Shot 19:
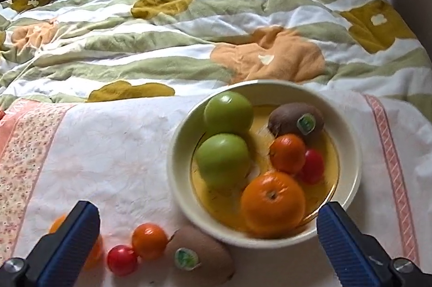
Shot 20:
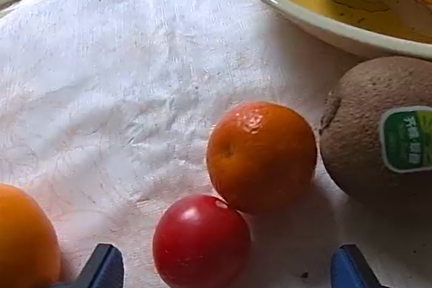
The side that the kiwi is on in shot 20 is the right.
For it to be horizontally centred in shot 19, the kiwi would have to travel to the left.
